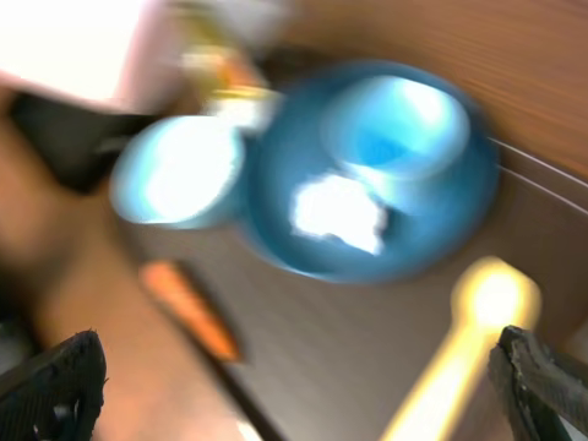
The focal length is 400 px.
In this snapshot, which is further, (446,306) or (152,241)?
(152,241)

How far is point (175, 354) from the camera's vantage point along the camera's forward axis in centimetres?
35.0

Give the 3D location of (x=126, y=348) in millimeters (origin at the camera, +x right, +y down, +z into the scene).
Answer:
(-157, 120, 371)

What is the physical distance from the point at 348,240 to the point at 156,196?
0.218 meters

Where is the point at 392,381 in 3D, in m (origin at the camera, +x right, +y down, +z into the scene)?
(0.070, 0.114, 0.282)

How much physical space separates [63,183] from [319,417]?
0.427 metres

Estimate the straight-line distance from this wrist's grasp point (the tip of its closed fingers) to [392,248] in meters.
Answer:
0.214

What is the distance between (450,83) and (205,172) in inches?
9.97

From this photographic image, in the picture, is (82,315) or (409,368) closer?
(409,368)

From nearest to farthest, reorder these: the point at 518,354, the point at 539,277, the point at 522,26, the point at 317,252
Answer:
the point at 518,354, the point at 539,277, the point at 317,252, the point at 522,26

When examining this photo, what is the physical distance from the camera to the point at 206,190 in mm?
400

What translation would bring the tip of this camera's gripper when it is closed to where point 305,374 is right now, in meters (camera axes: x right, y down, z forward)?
(0.010, 0.083, 0.210)

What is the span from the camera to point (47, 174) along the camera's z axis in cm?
52.6

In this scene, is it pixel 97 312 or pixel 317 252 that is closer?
pixel 317 252

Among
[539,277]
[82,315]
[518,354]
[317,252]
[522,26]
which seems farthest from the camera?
[82,315]

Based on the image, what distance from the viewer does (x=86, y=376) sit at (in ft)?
0.291

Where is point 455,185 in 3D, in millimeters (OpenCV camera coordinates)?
(116, -25, 287)

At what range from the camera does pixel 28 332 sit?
1.377ft

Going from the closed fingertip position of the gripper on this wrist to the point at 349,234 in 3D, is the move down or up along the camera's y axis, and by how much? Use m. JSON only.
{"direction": "up", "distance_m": 0.024}

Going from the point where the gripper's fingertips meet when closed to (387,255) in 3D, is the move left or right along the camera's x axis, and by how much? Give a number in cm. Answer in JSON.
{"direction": "right", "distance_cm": 6.9}

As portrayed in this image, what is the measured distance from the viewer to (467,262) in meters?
0.298

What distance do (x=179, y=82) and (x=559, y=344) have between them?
0.481 m

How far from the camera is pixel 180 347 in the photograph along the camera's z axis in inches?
13.83

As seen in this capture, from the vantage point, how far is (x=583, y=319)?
25.3 cm

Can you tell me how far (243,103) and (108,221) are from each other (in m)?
0.205

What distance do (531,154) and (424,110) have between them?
0.113 metres

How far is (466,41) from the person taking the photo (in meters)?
0.383
